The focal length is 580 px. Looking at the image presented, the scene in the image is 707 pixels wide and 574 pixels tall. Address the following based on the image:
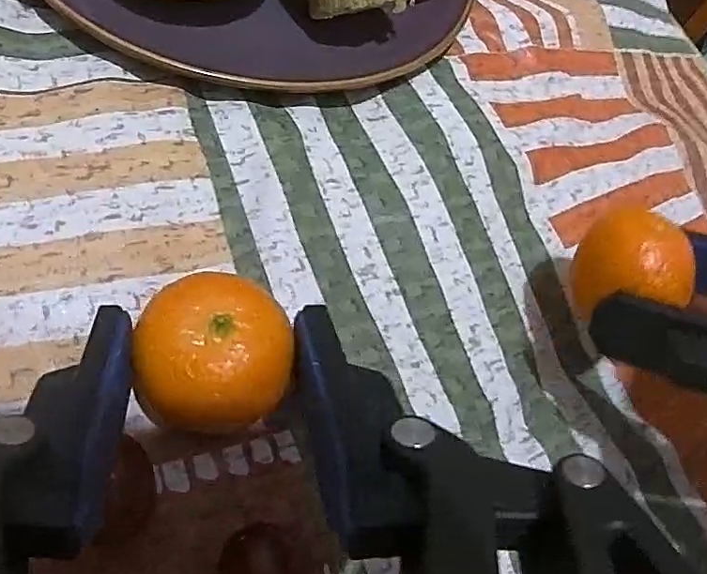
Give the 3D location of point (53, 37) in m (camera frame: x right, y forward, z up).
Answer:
(-0.089, 0.144, 0.074)

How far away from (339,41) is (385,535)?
16.3 cm

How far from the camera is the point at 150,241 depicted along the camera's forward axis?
0.135m

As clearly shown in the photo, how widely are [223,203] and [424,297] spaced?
0.197 ft

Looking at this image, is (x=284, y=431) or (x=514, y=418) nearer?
(x=284, y=431)

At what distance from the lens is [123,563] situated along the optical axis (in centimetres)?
10.5

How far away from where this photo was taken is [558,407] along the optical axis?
16.2cm

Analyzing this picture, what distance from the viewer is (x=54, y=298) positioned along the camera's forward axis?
0.120 metres

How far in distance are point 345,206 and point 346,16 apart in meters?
0.081

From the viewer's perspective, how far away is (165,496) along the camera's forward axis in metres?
0.115

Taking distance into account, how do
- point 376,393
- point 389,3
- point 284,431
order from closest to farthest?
point 376,393, point 284,431, point 389,3

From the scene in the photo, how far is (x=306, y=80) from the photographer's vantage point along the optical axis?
16.4cm

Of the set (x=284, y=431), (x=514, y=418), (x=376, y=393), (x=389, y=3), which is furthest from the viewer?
(x=389, y=3)

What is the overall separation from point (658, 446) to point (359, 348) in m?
0.107

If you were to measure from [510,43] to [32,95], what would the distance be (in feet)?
0.605

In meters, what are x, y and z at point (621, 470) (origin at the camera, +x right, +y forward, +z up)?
(0.082, 0.154, -0.057)

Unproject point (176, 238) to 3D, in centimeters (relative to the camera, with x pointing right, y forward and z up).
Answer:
(-4.3, 13.8, 1.2)

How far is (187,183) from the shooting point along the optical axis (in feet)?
0.475

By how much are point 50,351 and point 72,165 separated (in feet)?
0.165

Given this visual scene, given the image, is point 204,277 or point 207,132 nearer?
point 204,277

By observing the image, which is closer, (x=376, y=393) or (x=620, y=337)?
(x=376, y=393)

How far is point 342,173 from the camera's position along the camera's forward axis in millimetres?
165

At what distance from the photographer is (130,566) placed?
0.105m
